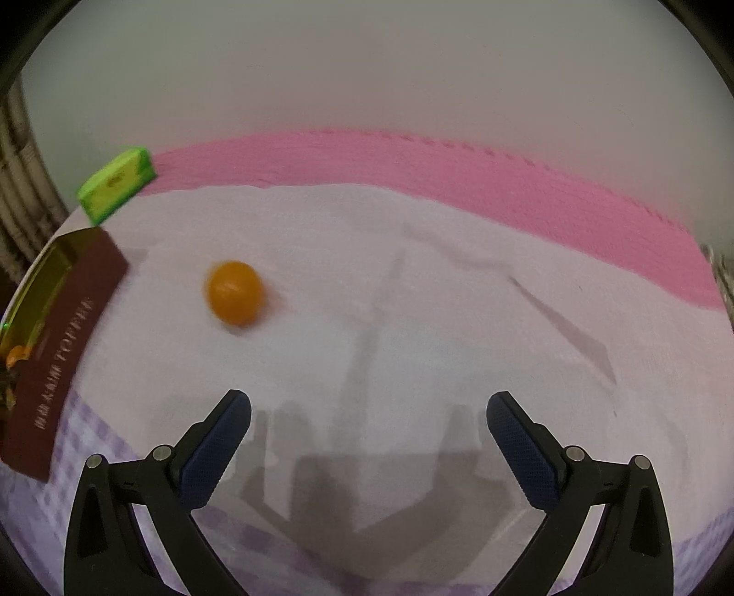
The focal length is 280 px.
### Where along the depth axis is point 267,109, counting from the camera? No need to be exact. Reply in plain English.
From the viewpoint of this photo, point 267,109 is 303mm away.

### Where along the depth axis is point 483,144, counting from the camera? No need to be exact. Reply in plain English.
From the viewpoint of this photo, point 483,144 is 283mm away.

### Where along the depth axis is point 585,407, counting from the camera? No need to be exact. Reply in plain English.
From the viewpoint of this photo, point 585,407 is 127mm away.

